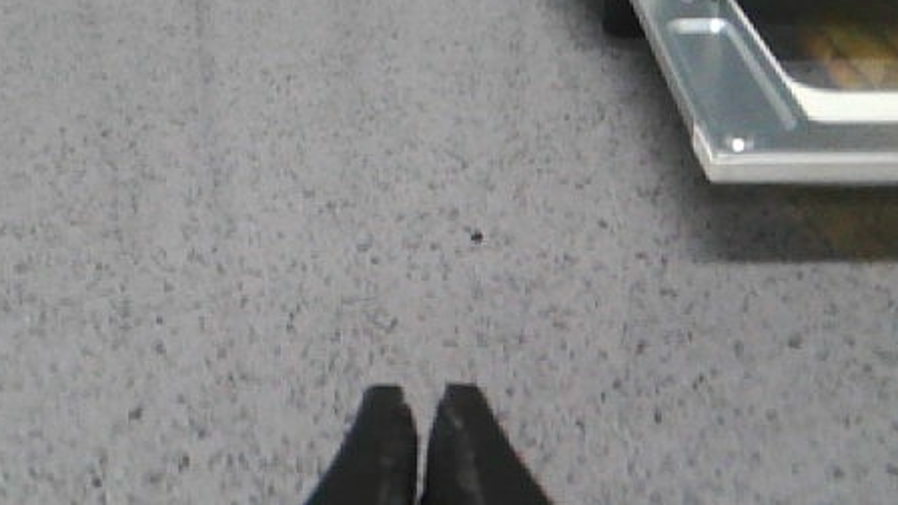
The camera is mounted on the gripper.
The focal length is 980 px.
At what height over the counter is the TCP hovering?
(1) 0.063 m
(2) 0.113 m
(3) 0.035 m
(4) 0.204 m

1

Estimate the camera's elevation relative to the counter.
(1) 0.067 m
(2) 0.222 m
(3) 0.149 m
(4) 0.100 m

3

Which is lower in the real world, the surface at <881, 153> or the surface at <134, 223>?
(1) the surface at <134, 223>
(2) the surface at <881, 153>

1

